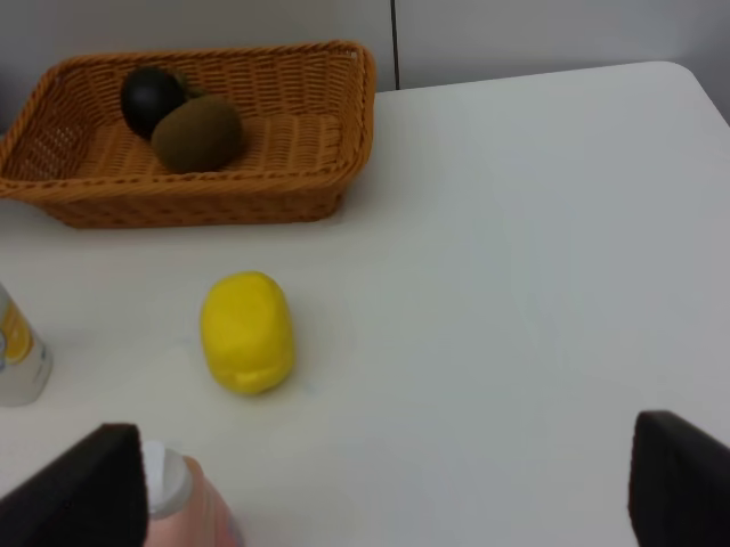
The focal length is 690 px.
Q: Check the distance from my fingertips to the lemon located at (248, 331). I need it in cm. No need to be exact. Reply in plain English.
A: 30 centimeters away.
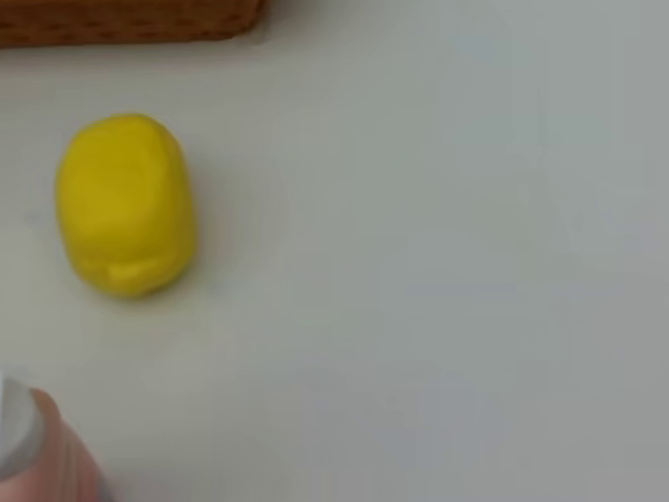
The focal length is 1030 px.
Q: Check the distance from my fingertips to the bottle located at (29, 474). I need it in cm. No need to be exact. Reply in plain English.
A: 21 centimeters away.
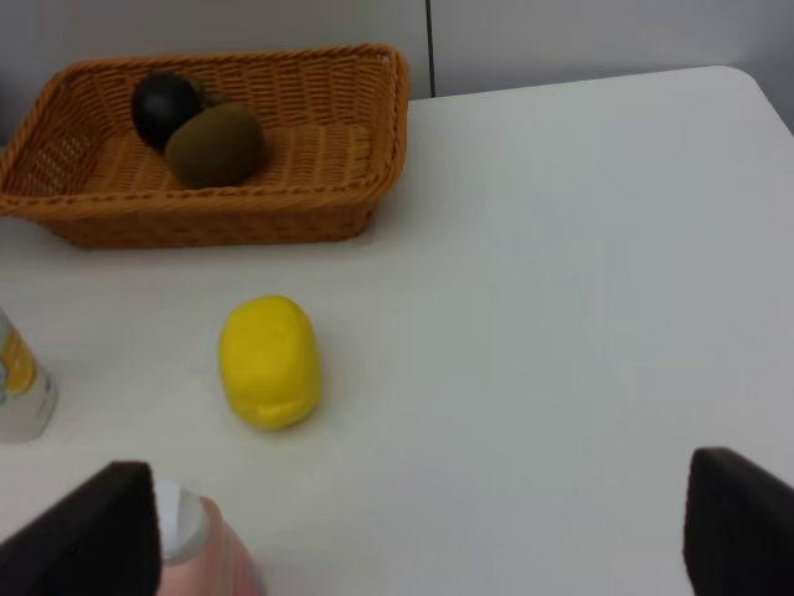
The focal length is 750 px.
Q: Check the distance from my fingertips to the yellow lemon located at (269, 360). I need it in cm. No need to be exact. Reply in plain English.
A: 30 centimeters away.
